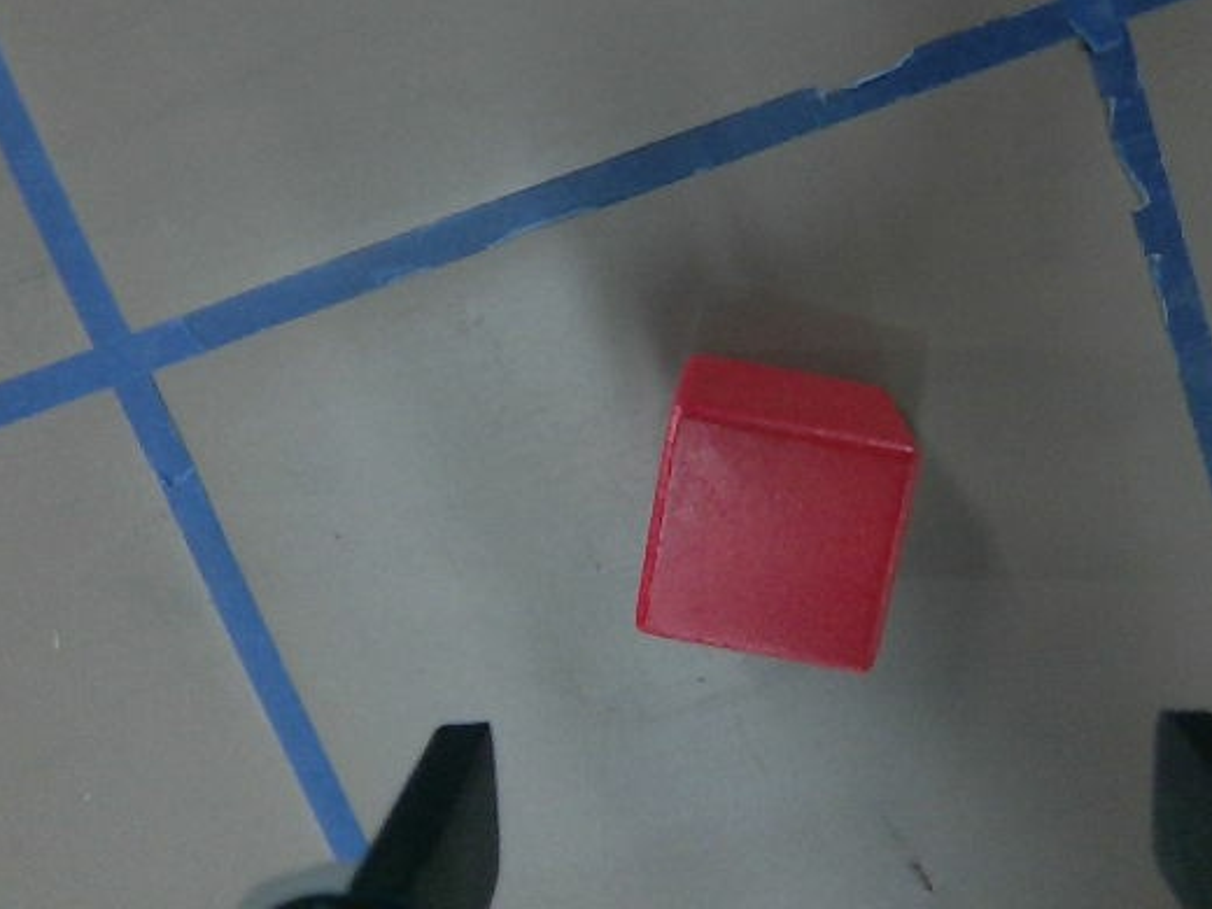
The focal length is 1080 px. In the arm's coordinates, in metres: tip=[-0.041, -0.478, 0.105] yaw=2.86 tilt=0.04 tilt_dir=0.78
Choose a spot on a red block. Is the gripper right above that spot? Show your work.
Red block: at (786, 467)
Spot straight below the gripper: (804, 606)
Offset right in the image ≈ -0.003 m
Offset up in the image ≈ 0.028 m
Image right, in the arm's axes = (cos(yaw), sin(yaw)) = (cos(2.86), sin(2.86)) = (-0.961, 0.278)
Image up, in the arm's axes = (-sin(yaw), cos(yaw)) = (-0.278, -0.961)
Move = offset right × image right + offset up × image up = -0.003 × (-0.961, 0.278) + 0.028 × (-0.278, -0.961) = (-0.005, -0.028) m
New position = tip + move = (-0.041, -0.478) + (-0.005, -0.028) = (-0.046, -0.506) m
Length of the move = √((-0.005)² + (-0.028)²) = 0.028 m
Lined up (within 0.02 m)? 0.028 ≥ 0.02, so no
